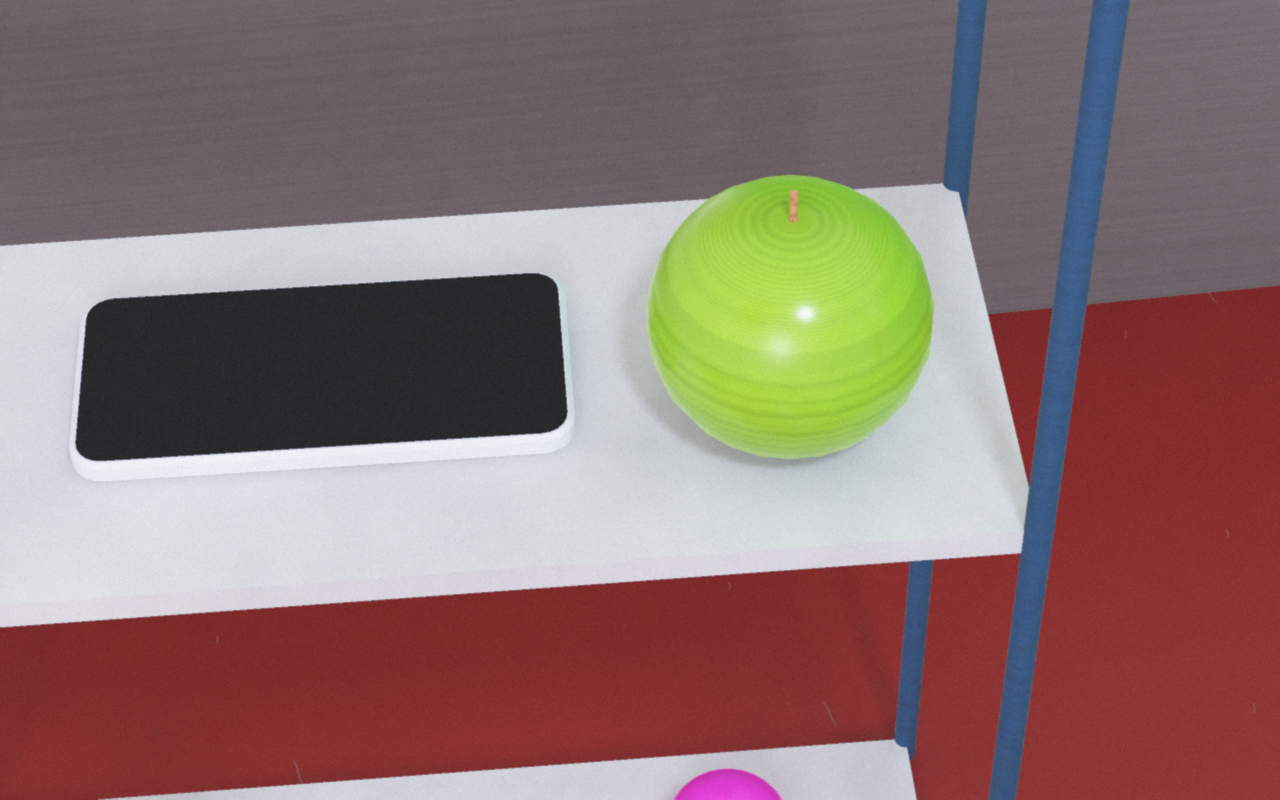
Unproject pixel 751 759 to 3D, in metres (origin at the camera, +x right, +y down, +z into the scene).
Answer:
(0.045, 0.145, 1.138)

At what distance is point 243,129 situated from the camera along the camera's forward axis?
3.891ft

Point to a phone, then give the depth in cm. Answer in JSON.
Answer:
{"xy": [322, 376], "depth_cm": 85.5}

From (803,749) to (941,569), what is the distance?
0.121 meters

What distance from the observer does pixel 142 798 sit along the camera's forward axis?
3.702ft

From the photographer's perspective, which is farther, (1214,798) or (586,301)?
(1214,798)

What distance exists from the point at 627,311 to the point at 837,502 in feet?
0.333

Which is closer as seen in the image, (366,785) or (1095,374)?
(366,785)

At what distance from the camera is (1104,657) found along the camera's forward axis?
1183 mm

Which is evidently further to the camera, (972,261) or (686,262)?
(972,261)

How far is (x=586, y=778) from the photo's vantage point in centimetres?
113.2

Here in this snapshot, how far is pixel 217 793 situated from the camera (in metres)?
1.130

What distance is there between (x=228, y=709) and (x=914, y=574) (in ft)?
0.989

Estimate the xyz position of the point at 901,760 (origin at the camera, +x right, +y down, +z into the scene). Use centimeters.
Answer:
(10.5, 14.5, 113.6)

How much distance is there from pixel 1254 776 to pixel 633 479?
0.415 m

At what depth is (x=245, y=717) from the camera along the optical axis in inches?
45.97

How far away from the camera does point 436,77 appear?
1179mm

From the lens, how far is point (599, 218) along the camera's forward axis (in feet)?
2.996
